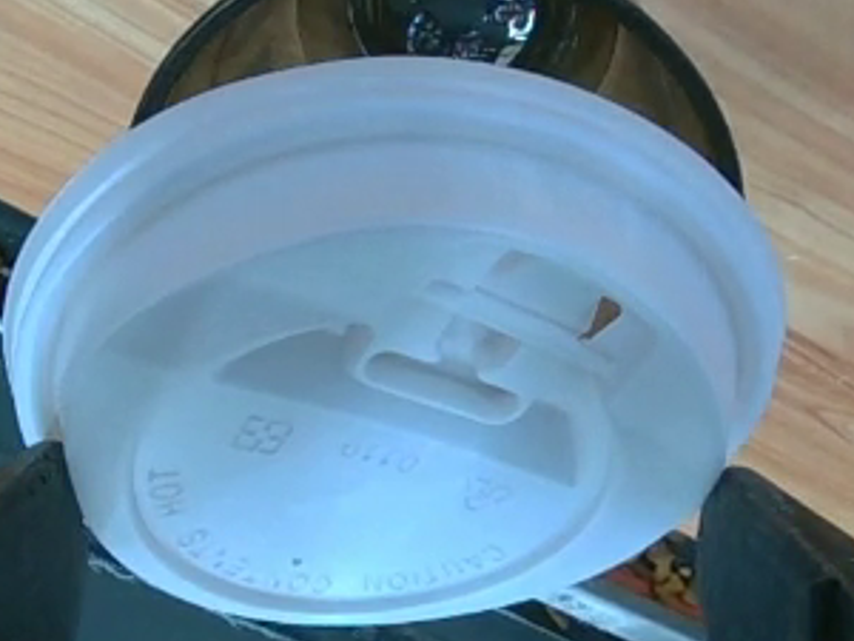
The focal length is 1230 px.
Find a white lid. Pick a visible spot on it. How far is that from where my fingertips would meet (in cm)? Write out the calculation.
Where the fingertips would meet: at (391, 472), depth ~ 14.9 cm
White lid: at (380, 431), depth ~ 13.5 cm
Forward = object depth - fingertip depth = 13.5 - 14.9 = -1.4 cm
Right of the fingertips ~ -0.1 cm
Down from the fingertips ~ -0.6 cm
Total distance = sqrt(forward**2 + right**2 + down**2) = sqrt((-1.4)**2 + (-0.1)**2 + (-0.6)**2) = 1.5 cm
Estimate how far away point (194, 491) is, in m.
0.140
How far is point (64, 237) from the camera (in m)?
0.125
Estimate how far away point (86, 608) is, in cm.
36.2
